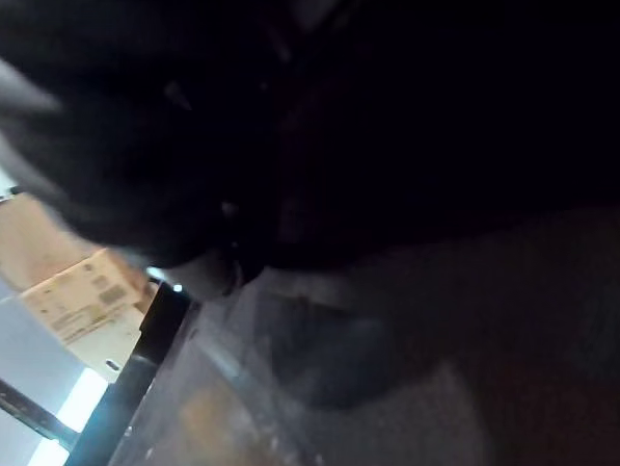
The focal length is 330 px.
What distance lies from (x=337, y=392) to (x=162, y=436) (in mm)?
109

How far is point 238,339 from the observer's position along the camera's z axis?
0.426 feet

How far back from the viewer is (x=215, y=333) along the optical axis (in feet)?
0.481

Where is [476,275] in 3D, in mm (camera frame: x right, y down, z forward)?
(27, 7, 56)

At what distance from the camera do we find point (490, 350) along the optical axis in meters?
0.065

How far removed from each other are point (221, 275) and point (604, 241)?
71 millimetres

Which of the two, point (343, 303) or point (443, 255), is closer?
point (443, 255)

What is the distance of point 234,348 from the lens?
13.0 cm

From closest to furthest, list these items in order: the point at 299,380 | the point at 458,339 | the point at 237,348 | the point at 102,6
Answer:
the point at 102,6 → the point at 458,339 → the point at 299,380 → the point at 237,348

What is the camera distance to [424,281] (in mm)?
68

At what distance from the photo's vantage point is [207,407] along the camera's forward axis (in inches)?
4.94

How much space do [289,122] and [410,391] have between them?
0.262ft

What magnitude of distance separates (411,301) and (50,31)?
8.0 centimetres

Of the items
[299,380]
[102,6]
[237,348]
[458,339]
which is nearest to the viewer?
[102,6]

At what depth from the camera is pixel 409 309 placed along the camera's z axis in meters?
0.071

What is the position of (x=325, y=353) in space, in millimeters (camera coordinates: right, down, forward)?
(4, 34, 93)

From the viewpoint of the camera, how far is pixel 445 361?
0.228 ft

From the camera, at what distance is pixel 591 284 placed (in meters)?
0.050

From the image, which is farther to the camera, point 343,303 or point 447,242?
point 343,303

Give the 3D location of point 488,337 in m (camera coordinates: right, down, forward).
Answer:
(0.035, 0.021, 0.067)

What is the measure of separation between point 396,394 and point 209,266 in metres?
0.051

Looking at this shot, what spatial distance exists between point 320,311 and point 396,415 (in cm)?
3.4
